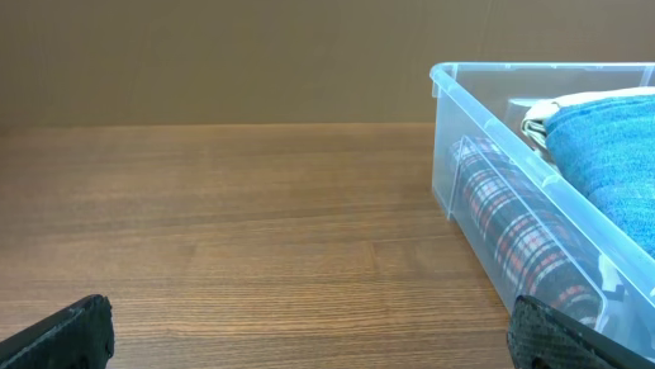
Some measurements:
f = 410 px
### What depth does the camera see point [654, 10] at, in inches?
Approx. 22.1 inches

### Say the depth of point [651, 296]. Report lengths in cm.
Approx. 16.1 centimetres

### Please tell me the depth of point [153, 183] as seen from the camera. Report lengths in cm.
Approx. 45.9 centimetres

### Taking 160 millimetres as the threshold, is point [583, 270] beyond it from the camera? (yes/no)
Yes

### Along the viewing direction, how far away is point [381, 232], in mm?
Approx. 399 millimetres

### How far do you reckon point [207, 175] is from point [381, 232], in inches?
Approx. 8.6 inches

